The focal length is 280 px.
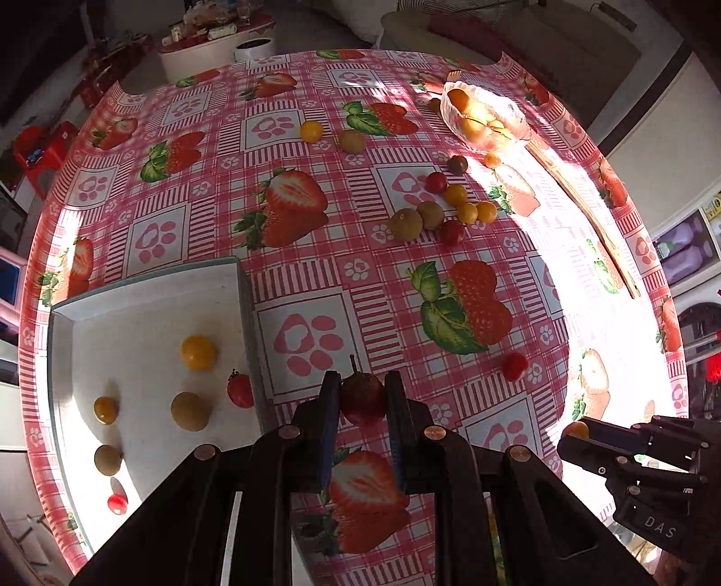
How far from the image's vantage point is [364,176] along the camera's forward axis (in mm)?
242

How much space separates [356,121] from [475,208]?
6.73 inches

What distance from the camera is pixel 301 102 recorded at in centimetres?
27.3

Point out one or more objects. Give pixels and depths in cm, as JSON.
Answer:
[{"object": "loose red tomato", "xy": [514, 366], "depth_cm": 18.9}, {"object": "long wooden stick", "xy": [586, 211], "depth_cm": 27.8}, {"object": "white tray", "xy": [149, 287], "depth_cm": 16.3}, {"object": "dark red tomato", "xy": [363, 400], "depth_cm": 10.7}]

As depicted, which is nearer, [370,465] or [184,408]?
[184,408]

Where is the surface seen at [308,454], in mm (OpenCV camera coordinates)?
(-16, 43, 73)

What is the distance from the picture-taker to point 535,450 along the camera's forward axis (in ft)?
0.598

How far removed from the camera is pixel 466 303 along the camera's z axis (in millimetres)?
214

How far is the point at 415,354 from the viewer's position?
0.644 feet

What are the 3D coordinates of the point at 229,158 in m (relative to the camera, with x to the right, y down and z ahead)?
(-0.137, -0.153, 0.232)

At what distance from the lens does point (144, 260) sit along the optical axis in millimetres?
189

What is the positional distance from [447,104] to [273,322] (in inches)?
11.73

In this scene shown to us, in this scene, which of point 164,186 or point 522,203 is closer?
point 164,186

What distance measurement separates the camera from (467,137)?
261 mm

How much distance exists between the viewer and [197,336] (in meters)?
0.161

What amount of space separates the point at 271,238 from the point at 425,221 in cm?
12.6

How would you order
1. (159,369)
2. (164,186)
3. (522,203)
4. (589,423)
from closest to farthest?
(589,423) → (159,369) → (164,186) → (522,203)

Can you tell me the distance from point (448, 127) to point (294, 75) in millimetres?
240
